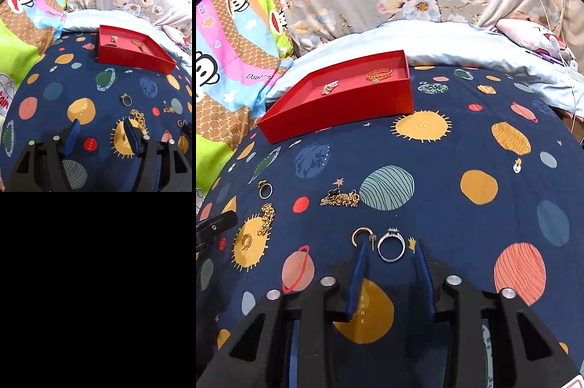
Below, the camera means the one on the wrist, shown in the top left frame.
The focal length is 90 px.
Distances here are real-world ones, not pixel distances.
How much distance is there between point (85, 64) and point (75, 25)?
0.278m

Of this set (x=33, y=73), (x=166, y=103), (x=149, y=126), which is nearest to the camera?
(x=149, y=126)

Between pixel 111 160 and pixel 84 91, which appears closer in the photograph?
pixel 111 160

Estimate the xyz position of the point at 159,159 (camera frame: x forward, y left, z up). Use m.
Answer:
(0.100, -0.108, -0.112)

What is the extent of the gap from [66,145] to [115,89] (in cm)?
13.4

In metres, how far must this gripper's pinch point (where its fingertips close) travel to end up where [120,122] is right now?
0.033

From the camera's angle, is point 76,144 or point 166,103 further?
point 166,103

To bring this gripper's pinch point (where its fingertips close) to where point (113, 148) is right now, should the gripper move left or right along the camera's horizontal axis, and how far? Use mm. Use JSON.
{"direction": "right", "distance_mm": 18}

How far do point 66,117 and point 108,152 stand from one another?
0.083 meters

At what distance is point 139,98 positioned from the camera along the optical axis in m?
0.166

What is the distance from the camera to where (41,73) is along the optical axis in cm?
18.6

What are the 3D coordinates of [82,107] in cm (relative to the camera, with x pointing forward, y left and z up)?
(14.8, 2.2, -1.8)

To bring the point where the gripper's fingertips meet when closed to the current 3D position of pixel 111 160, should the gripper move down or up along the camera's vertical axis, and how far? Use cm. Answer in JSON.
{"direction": "down", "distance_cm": 5.8}

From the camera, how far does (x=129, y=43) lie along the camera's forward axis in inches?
12.35

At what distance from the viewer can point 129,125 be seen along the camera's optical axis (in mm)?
95

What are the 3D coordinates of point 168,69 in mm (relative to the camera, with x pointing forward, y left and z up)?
(206, -225, 83)

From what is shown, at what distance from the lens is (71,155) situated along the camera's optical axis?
10.5 centimetres

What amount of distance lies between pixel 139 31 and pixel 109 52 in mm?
383

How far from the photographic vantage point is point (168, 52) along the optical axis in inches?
14.07

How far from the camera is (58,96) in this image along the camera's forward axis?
15.5 cm

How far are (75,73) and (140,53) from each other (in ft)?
0.520

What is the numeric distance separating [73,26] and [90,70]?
0.967 feet

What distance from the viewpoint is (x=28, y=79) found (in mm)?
174

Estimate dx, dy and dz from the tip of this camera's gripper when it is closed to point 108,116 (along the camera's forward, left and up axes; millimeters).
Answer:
(12, -12, 2)

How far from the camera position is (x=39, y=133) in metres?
0.116

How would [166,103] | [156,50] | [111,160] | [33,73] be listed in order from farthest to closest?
[156,50] > [33,73] > [166,103] > [111,160]

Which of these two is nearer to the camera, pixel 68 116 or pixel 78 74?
pixel 68 116
